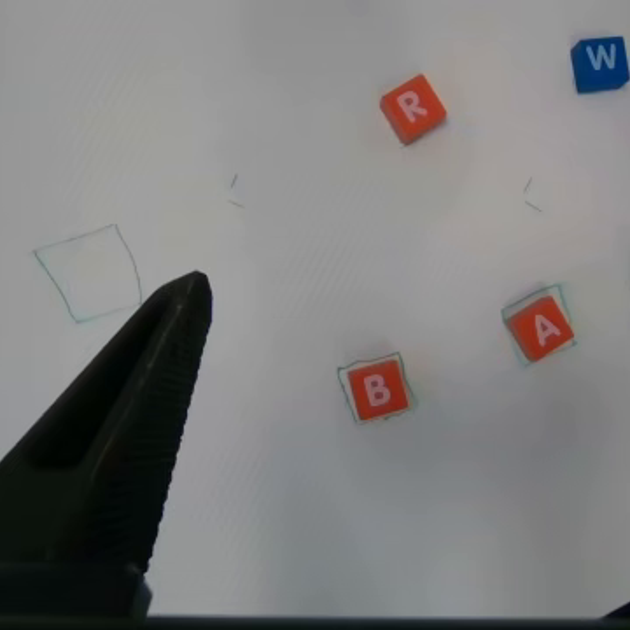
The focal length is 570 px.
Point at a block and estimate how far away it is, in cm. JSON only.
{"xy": [413, 111], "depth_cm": 33.6}
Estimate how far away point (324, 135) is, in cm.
34.7
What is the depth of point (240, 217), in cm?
34.0
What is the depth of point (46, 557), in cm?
6.3
